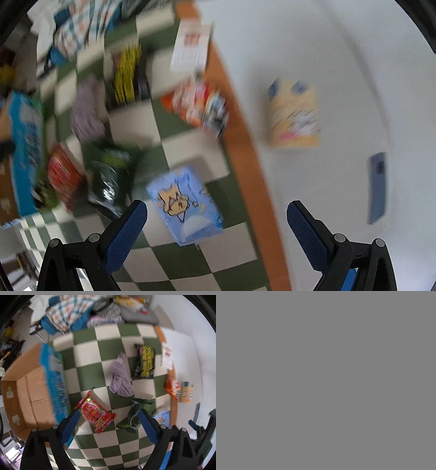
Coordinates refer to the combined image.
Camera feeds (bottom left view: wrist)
So how far away from us is the spot at pixel <170, 336> in this picture?
1: 128 mm 2: 70 mm 3: 235 mm 4: 38 mm
-> 3: 235 mm
What's the camera depth reading for the spot at pixel <64, 348>?
1: 346 mm 2: 892 mm 3: 216 mm 4: 556 mm
-> 3: 216 mm
What depth would a depth sensor at the camera report for the green bag near <135, 414>?
1: 321 mm 2: 518 mm 3: 199 mm
-> 3: 199 mm
How much distance separates the camera from the green-and-cream checkered mat near <89, 375>?
1: 226 mm 2: 142 mm 3: 360 mm
-> 1: 226 mm
I'm wondering how far the purple cloth near <120, 377> is from the red snack bag near <95, 414>.
1: 115 mm 2: 218 mm
-> 1: 115 mm
